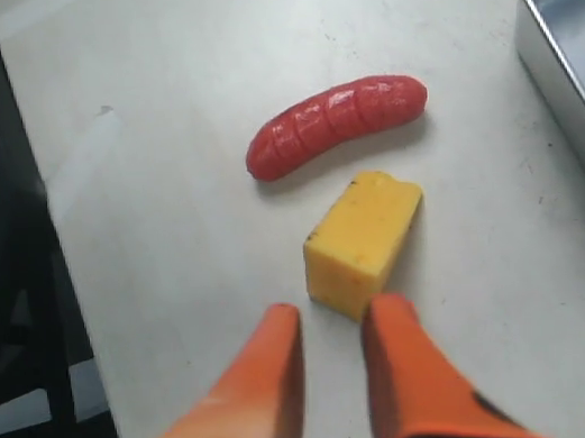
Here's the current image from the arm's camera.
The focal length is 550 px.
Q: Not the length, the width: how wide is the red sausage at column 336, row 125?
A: 2.6cm
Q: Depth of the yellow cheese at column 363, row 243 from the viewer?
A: 23.2cm
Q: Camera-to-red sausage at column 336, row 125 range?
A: 27.5cm
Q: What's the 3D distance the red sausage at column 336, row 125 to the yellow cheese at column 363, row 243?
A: 7.1cm
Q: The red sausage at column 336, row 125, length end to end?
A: 9.6cm
